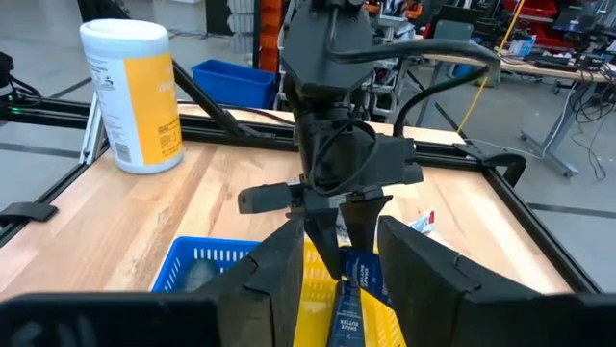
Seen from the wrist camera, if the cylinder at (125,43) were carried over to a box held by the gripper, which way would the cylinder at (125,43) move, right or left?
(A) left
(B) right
(B)
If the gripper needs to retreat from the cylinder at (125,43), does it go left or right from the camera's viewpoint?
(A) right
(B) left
(A)
